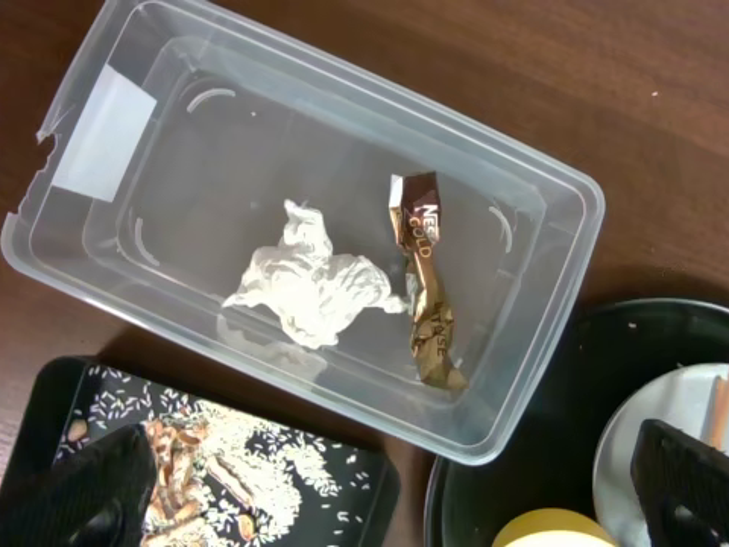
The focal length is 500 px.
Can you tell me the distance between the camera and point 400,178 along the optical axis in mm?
337

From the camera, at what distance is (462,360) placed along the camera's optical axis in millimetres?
384

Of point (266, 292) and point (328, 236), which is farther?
point (328, 236)

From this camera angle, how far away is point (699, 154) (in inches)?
15.03

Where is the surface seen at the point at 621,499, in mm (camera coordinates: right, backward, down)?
(207, -380, 181)

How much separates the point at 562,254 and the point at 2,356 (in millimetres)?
427

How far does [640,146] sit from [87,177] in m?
0.41

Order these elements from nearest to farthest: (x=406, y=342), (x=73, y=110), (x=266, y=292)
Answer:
(x=73, y=110), (x=266, y=292), (x=406, y=342)

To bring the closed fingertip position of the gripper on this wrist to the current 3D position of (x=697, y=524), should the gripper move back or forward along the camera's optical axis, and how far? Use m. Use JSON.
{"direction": "back", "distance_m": 0.019}

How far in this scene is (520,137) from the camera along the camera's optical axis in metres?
0.39

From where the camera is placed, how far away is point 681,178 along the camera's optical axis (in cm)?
38.2

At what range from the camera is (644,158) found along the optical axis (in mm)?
383

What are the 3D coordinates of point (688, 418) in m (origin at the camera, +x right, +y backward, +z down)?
(0.261, -0.376, 0.117)

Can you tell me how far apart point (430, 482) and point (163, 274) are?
26.1 centimetres

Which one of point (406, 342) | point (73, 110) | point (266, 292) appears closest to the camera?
point (73, 110)

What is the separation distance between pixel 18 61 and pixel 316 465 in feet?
1.29

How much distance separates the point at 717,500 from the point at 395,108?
27.8cm

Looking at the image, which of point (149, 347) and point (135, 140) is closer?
point (135, 140)

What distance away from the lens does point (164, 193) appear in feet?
1.29

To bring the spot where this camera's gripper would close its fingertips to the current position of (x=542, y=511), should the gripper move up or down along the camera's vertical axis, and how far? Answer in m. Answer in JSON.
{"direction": "down", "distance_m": 0.147}

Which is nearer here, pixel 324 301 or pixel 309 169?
pixel 324 301

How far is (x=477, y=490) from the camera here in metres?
0.39

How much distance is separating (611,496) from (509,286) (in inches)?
7.38

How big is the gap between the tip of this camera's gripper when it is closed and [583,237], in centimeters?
23.6

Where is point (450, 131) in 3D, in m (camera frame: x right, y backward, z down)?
(0.053, -0.298, -0.087)

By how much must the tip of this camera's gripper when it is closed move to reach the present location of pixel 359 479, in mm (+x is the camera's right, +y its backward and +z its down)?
(-9, -295, 129)

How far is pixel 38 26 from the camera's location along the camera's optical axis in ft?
1.31
